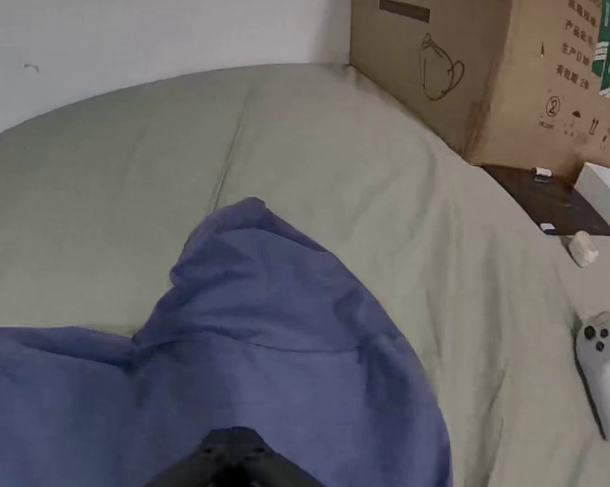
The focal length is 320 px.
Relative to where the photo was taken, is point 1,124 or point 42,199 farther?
point 1,124

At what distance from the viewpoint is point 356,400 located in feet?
0.66

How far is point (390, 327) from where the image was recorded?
0.24 m

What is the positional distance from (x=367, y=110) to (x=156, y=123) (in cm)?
39.6

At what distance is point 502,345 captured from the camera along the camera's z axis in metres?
0.25

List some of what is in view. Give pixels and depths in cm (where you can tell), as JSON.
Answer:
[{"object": "white controller", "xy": [601, 373]}, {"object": "shirt", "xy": [99, 393], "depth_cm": 17.7}]

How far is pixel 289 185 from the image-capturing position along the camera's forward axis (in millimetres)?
380

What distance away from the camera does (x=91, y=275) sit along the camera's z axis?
0.864 feet

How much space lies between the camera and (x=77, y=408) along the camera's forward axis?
0.17m

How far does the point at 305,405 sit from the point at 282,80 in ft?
2.35

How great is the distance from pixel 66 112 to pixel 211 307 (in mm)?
823

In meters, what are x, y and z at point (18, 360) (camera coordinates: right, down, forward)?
(-0.242, 0.093, 0.179)

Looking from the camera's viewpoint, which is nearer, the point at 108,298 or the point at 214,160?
the point at 108,298

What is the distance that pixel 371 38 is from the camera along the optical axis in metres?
0.73

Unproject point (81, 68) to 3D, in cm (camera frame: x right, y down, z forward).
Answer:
(-58.8, -54.5, 67.7)

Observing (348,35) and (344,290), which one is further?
(348,35)

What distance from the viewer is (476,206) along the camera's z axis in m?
0.39

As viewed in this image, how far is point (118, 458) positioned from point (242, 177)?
12.99 inches
